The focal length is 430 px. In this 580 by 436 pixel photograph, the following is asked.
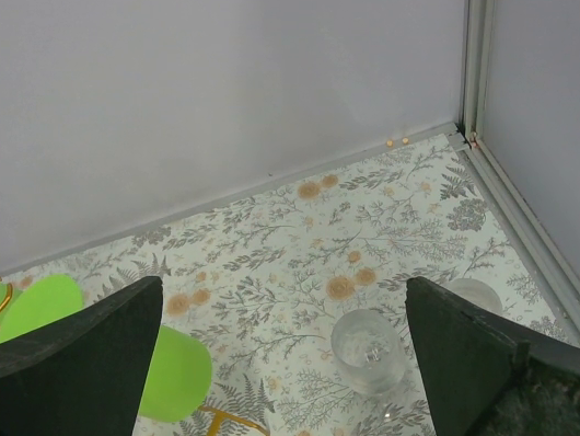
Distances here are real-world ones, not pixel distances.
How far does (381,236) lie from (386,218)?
0.109 ft

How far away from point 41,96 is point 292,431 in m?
0.569

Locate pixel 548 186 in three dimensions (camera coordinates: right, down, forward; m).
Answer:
(0.355, -0.043, 0.589)

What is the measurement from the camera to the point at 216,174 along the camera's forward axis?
774 millimetres

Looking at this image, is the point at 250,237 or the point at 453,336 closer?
the point at 453,336

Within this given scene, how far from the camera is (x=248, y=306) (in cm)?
64.5

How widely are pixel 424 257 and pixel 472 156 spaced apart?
0.218 m

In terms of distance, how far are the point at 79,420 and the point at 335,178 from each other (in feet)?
2.251

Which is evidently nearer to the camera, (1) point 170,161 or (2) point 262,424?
(2) point 262,424

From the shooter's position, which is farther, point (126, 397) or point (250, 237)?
point (250, 237)

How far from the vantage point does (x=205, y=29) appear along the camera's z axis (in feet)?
1.891

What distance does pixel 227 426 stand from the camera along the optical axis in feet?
1.785

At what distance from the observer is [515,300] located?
1.782ft

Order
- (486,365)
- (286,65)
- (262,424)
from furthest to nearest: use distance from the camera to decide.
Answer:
(286,65), (262,424), (486,365)

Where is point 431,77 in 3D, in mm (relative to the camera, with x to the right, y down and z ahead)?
(229, -227, 701)

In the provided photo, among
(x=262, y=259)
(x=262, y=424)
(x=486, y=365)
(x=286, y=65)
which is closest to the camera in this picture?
(x=486, y=365)

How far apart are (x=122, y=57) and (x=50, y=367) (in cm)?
59.2

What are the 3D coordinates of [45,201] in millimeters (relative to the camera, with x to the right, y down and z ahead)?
(-433, -30, 749)

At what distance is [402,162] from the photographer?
734 millimetres

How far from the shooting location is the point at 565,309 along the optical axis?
20.93 inches

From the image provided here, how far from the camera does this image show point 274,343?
0.598 m

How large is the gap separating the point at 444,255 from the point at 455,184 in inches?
5.24

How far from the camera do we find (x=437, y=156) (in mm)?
721
